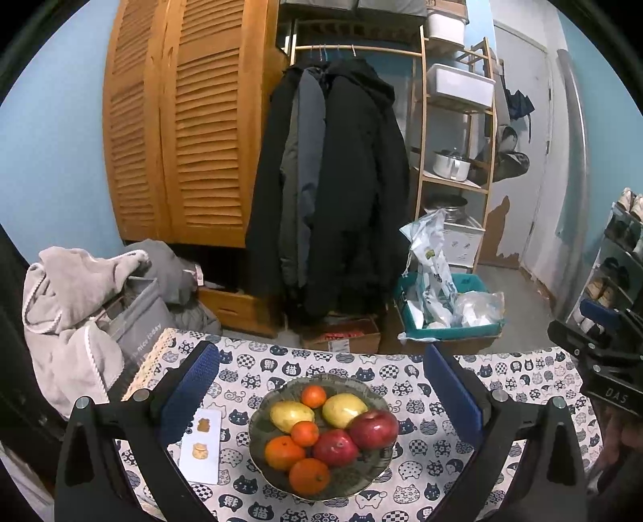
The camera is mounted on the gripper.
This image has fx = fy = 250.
What distance separates the spot at pixel (245, 292) from the spot at pixel (174, 231) in mm? Use a full sentence.
Answer:
The distance from the spot at pixel (245, 292) to the spot at pixel (174, 231) is 375 mm.
distance from the spot at pixel (251, 73) to the spot at pixel (379, 122) in mm? Use a full sentence.
Answer:
The spot at pixel (379, 122) lies at a distance from the spot at pixel (251, 73) of about 392 mm.
How far from the camera would you say the spot at pixel (247, 320) is in mm? Use a full sentence.
Answer:
The camera depth at the spot at pixel (247, 320) is 978 mm.
What's the camera depth reading for the spot at pixel (379, 122) in mm? Use a full sentence.
Answer:
Looking through the camera, the spot at pixel (379, 122) is about 578 mm away.
Hey, which is nearer the camera, the spot at pixel (174, 231) or the spot at pixel (251, 73)? Use a full sentence.
Answer:
Checking the spot at pixel (174, 231) against the spot at pixel (251, 73), the one with less depth is the spot at pixel (251, 73).
